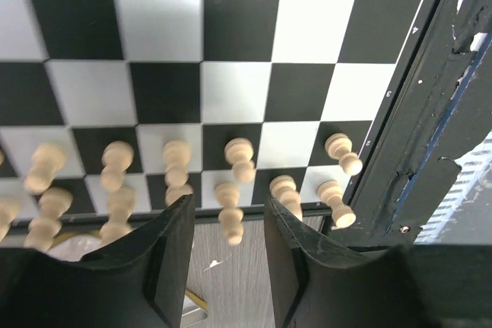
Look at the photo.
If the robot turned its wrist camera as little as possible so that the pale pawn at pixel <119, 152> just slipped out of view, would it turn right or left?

right

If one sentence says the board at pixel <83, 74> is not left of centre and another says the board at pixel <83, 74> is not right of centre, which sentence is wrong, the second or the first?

the first

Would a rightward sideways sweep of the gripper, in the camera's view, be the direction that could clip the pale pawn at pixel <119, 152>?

no

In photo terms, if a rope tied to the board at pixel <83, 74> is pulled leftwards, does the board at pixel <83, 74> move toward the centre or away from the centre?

away from the centre

